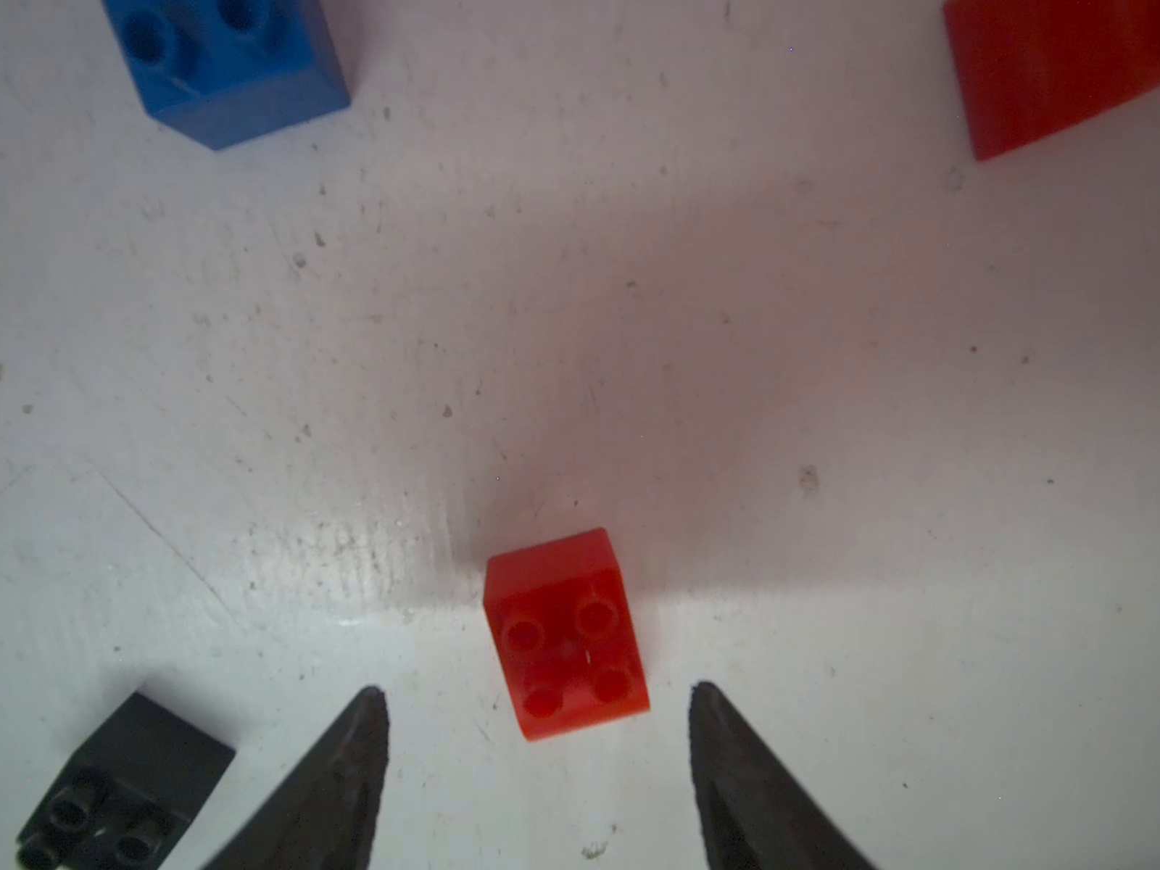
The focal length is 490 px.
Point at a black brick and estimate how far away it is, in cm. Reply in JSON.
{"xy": [125, 784], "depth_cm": 11.8}
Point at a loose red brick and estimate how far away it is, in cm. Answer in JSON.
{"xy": [562, 633], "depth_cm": 10.9}
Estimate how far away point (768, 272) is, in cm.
11.4
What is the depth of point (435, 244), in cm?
10.9
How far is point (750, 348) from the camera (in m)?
0.12
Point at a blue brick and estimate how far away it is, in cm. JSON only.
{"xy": [230, 67], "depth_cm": 8.7}
